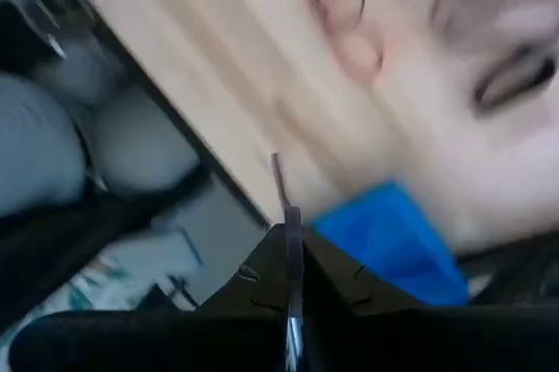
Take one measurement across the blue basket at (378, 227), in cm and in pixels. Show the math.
Actual span ~ 12.9 cm
Edges: (349, 202), (467, 288)
Apparent span = sqrt((467 - 349)**2 + (288 - 202)**2) = 146 px
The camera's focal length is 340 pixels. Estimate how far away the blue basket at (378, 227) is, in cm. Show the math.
Depth = focal length * actual span / apparent span = 340 * 12.9 / 146 = 30.0 cm
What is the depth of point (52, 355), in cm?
3.4
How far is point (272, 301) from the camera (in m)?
0.061
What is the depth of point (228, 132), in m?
0.380
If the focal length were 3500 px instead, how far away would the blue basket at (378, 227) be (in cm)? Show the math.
Depth = focal length * actual span / apparent span = 3500 * 12.9 / 146 = 309.2 cm
